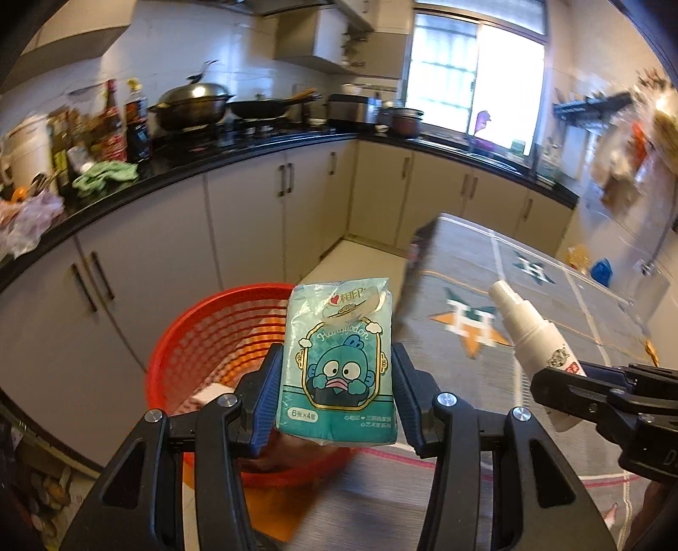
Pushing the teal tissue pack at 339,365 to the red basket at 204,339 moves it, in depth from the camera, farther
Horizontal move in the image needed to bring the teal tissue pack at 339,365 to the red basket at 204,339: left.
